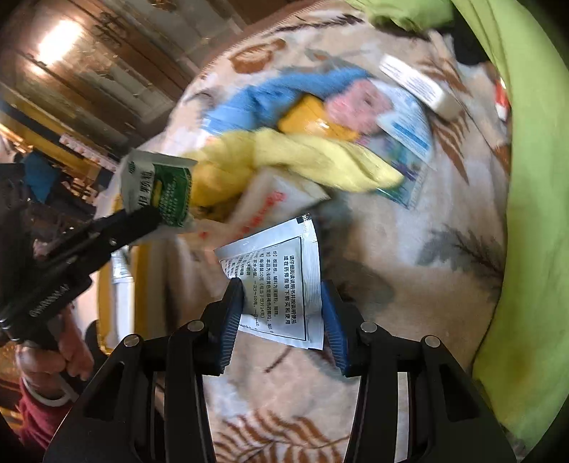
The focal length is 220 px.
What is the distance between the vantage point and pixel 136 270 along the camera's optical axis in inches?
8.00

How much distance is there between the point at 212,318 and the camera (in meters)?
0.083

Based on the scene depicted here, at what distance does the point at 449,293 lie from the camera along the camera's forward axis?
0.118 metres

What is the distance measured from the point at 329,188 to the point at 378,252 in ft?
0.223

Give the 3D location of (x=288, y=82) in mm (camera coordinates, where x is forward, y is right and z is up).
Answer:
(169, 4, 135)

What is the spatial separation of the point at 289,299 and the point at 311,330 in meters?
0.021

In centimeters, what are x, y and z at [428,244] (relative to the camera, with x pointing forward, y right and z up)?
(13.6, 10.4, -1.0)

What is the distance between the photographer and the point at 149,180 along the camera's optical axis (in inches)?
4.97

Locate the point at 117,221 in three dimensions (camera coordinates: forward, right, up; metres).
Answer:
(0.114, -0.108, 0.006)

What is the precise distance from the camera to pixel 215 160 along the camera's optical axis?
0.168 meters

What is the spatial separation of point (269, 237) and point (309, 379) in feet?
0.376

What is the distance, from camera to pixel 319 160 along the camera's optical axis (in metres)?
0.160

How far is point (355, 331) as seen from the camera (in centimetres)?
7.6

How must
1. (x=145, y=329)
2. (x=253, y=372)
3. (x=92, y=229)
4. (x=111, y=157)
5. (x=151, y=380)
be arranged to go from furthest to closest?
(x=111, y=157) > (x=145, y=329) > (x=253, y=372) > (x=92, y=229) > (x=151, y=380)

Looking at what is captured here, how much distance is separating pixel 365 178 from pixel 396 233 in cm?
4.7

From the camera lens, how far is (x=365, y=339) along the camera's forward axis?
70 mm

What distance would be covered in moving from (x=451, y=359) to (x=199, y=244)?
194 mm

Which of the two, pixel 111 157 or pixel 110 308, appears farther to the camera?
pixel 111 157

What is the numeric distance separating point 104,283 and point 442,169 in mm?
499

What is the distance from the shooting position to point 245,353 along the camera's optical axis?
0.567ft

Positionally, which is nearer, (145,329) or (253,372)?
(253,372)

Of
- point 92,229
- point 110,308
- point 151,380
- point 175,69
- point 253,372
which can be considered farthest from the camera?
point 175,69

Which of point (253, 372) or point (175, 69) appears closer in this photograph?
point (253, 372)
